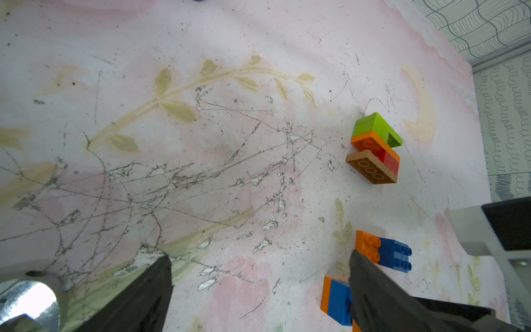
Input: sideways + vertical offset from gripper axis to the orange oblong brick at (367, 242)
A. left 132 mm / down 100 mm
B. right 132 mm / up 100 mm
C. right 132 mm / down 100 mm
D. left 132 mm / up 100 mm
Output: C.
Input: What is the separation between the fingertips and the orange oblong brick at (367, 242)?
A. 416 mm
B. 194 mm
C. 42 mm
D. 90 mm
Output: B.
